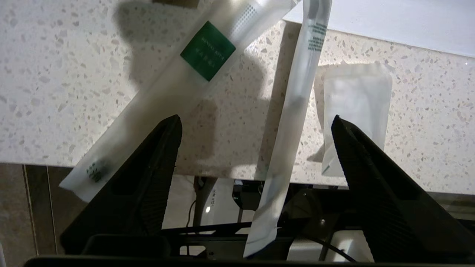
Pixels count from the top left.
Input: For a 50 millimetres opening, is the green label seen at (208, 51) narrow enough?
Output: Yes.
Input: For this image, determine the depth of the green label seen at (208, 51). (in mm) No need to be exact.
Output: ~152 millimetres.
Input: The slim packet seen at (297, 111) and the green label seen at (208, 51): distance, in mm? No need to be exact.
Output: ~72 millimetres.
